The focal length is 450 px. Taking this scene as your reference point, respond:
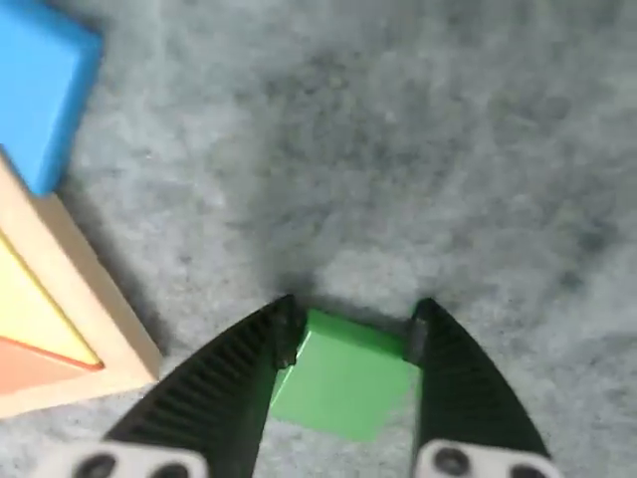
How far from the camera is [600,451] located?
152 millimetres

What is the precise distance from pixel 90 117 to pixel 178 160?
2.1 cm

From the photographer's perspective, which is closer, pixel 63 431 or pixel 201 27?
pixel 201 27

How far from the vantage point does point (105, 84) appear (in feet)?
0.31

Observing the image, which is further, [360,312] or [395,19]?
[360,312]

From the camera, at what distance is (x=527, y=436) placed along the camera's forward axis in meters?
0.08

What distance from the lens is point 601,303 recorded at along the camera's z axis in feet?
0.38

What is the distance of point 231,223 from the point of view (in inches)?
4.43

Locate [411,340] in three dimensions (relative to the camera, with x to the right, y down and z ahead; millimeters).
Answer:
(26, 28, 121)

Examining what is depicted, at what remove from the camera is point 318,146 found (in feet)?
0.33

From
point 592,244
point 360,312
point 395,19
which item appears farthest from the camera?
point 360,312

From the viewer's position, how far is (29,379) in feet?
0.43

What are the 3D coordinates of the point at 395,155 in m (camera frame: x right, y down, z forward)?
(0.018, -0.017, 0.099)

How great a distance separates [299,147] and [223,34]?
0.03 metres

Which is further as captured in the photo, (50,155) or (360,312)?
(360,312)

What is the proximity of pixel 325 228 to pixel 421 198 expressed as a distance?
2.4 centimetres

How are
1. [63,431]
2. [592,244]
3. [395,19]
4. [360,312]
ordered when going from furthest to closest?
[63,431]
[360,312]
[592,244]
[395,19]

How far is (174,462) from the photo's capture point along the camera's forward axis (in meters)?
0.07

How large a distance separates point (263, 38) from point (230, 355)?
6.7cm

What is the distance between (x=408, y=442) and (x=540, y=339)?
61 millimetres

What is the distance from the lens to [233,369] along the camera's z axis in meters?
0.10

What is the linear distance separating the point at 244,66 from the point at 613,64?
0.07m

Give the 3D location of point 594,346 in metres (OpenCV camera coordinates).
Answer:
(0.077, 0.031, 0.125)
